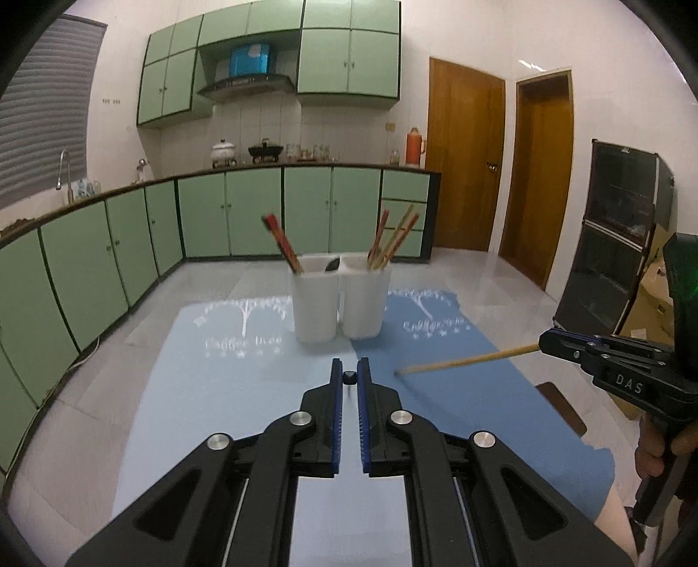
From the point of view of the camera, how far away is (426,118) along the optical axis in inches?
80.70

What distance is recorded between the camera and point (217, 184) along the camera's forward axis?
1774mm

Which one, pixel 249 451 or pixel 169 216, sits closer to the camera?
pixel 249 451

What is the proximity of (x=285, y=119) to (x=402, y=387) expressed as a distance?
2481 mm

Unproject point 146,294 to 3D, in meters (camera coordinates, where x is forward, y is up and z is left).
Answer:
(1.520, 0.018, 1.447)

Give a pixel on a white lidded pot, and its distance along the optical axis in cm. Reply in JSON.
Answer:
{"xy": [224, 150], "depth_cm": 182.5}

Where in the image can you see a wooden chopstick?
(469,360)

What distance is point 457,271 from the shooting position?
210.7cm

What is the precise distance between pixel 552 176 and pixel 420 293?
2339 millimetres

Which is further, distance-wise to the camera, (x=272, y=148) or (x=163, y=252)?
(x=272, y=148)

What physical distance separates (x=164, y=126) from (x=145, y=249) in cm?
148.6

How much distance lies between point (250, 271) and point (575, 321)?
7.314ft

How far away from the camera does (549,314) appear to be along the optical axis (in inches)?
60.65

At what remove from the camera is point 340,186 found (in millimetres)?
1856

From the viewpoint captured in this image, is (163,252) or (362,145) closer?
(163,252)

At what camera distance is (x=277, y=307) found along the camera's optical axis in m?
0.503

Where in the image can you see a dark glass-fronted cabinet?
(624, 227)

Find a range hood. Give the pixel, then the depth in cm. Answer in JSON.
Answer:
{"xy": [246, 83], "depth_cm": 146.0}

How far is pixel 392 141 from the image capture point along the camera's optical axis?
2.159 meters

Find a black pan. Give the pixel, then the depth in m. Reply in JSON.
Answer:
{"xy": [265, 150], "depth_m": 1.856}

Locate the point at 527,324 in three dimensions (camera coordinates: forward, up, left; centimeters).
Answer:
(142.0, -17.8, -113.6)

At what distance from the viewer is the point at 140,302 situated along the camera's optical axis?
1.412 m
